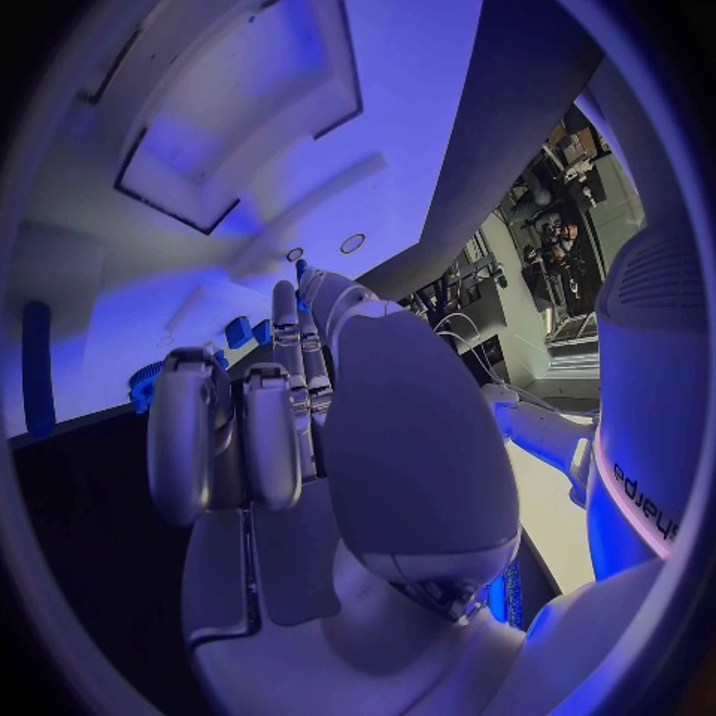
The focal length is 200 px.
Is the surface at x=279, y=230 nearer than 5cm to the camera or not? (Y/N)
N
If you measured from the camera, would the surface at x=270, y=237 or the surface at x=487, y=194 be closer?
the surface at x=270, y=237
Give the depth of the surface at x=409, y=155 relative to the camera. Give it in cm. A rough figure will do.
10cm
The surface at x=487, y=194 and the surface at x=400, y=166: distance in cm? A rough figure will do.
18cm
Is the surface at x=407, y=233 or is the surface at x=400, y=166 the farther one from the camera?
the surface at x=407, y=233
What's the z-distance of the surface at x=281, y=200 from the camera in cm? A rough figure will do.
9cm
Quick check: how far is the surface at x=279, y=230 from the surface at x=407, y=233 in cm? A rough figure will do.
15cm
